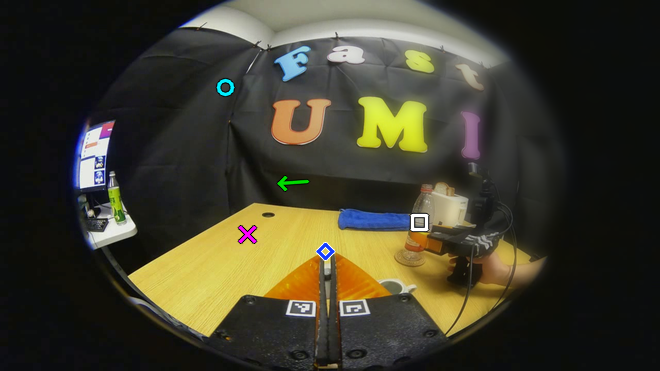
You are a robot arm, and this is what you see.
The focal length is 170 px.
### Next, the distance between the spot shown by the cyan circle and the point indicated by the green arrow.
around 723 millimeters

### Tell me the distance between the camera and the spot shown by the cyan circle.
around 614 millimeters

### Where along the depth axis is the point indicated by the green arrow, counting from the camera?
around 787 millimeters

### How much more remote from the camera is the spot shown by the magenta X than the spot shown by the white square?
around 118 millimeters

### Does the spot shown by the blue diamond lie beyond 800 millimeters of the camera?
no

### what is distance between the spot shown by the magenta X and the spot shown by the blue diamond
around 246 millimeters

